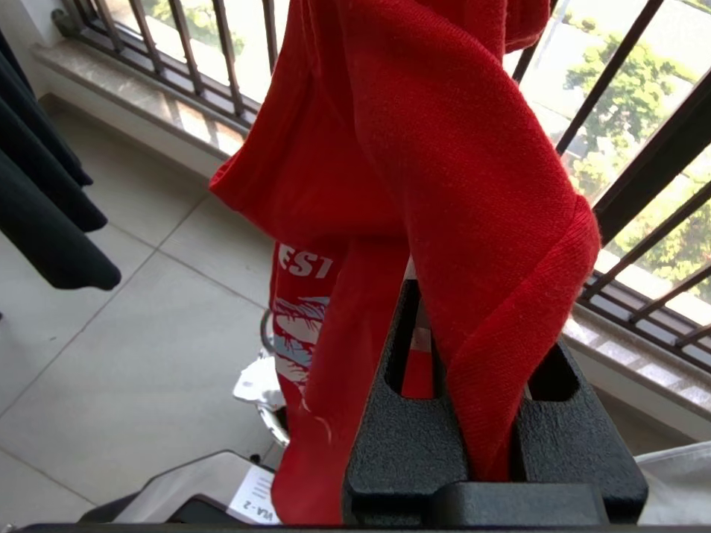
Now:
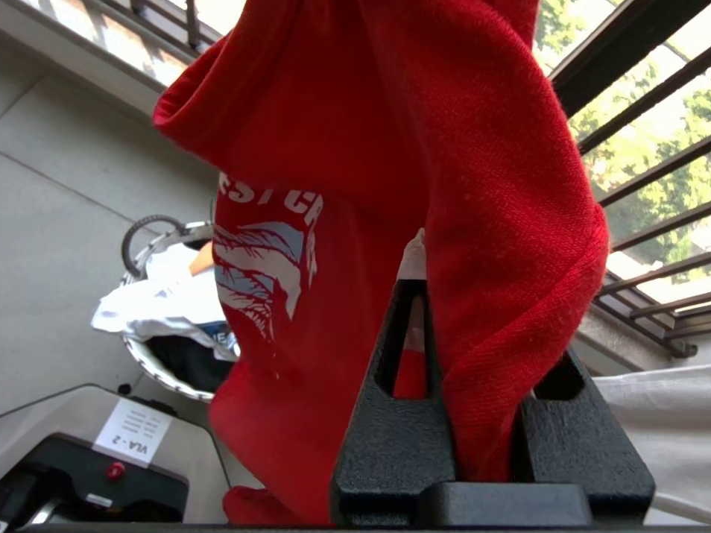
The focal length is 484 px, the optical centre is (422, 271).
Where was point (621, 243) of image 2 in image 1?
out of view
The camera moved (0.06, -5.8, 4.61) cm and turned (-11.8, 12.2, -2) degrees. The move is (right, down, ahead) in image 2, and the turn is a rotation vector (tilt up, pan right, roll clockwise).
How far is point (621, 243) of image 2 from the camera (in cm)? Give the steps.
Same point in image 1: out of view, so can't triangulate
Depth by eye ~ 110.3 cm
